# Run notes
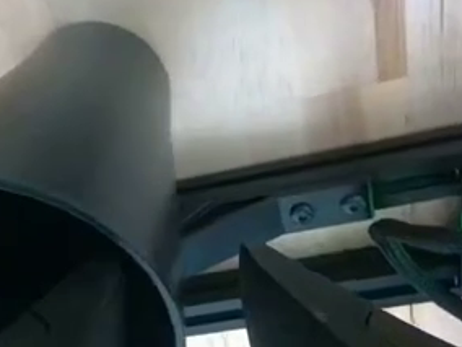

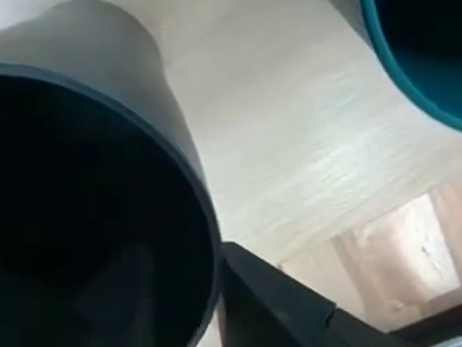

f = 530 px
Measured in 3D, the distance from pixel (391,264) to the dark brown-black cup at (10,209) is 23.8 cm.
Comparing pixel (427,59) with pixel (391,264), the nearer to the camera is pixel (427,59).
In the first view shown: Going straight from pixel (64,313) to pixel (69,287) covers 0.9 cm.
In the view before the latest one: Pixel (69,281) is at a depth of 8.0 cm.
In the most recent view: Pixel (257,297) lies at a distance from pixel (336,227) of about 17.8 cm.
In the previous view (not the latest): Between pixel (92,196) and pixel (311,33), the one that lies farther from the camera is pixel (311,33).
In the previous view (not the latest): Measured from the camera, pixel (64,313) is 6.9 cm away.
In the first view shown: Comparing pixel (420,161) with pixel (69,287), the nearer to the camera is pixel (69,287).
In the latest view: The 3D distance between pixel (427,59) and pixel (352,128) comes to 8.9 cm.
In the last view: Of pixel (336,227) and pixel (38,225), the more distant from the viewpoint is pixel (336,227).
